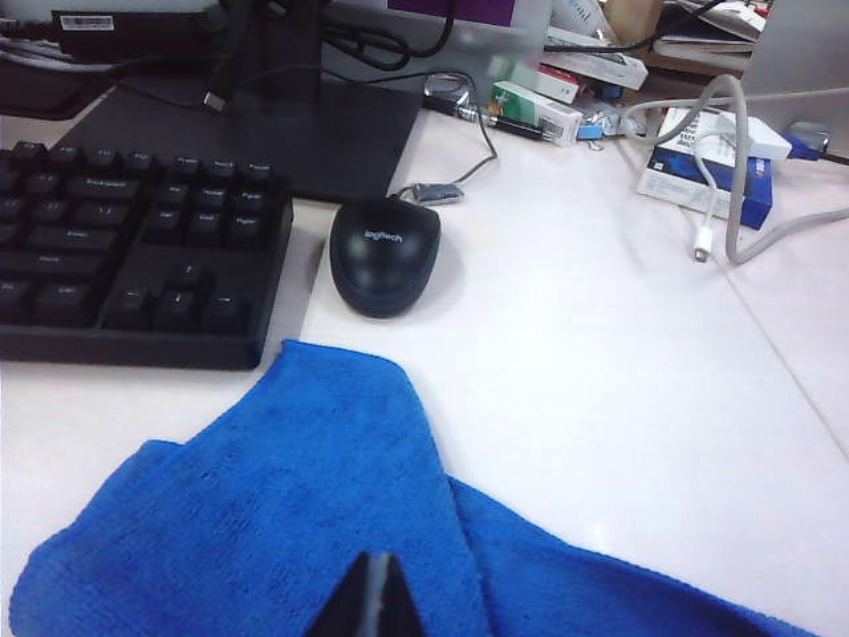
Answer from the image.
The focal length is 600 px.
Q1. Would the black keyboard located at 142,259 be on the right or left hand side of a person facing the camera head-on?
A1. Right

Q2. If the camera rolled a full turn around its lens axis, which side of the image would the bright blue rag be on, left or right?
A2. Left

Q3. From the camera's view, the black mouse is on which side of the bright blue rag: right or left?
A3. Right

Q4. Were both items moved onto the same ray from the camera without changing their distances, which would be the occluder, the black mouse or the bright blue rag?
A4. The bright blue rag

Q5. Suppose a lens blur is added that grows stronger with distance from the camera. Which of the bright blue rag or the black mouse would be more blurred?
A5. The black mouse

